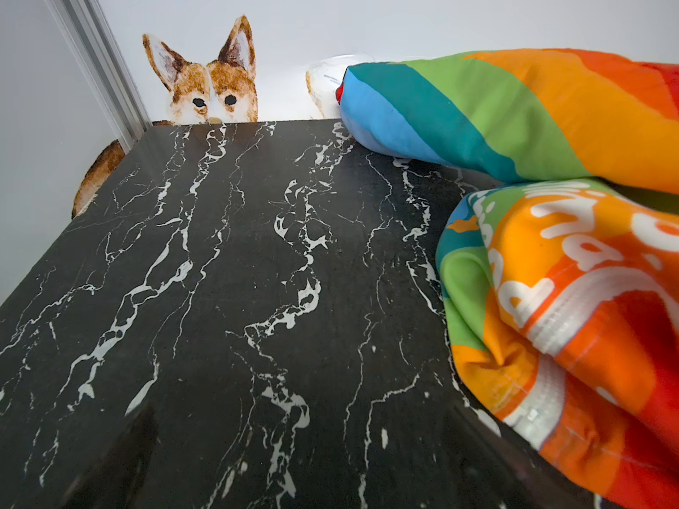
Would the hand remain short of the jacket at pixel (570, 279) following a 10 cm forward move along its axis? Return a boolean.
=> False
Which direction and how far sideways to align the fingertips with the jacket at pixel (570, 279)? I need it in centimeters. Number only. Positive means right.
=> +12.6
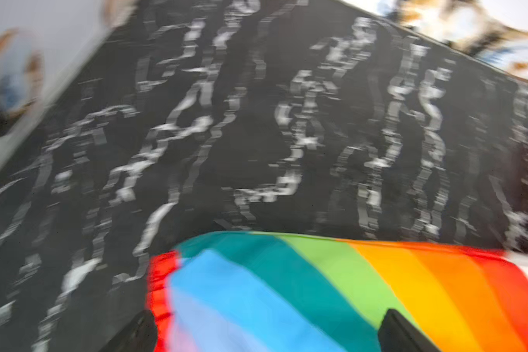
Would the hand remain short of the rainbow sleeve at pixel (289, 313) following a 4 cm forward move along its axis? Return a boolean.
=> True
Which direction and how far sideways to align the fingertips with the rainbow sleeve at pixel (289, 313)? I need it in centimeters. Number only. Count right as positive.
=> +1.3
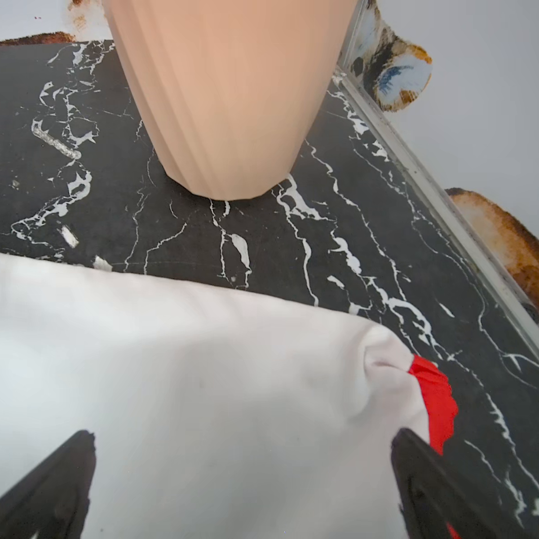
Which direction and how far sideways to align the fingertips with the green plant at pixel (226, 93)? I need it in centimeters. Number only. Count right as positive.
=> -1.1
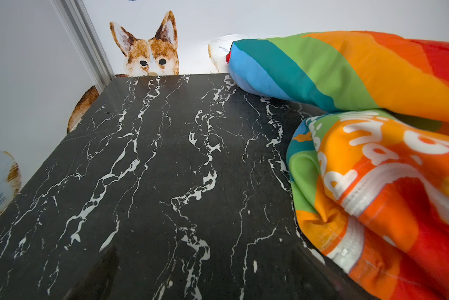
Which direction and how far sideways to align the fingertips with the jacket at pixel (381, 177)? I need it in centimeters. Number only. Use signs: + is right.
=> +13.2
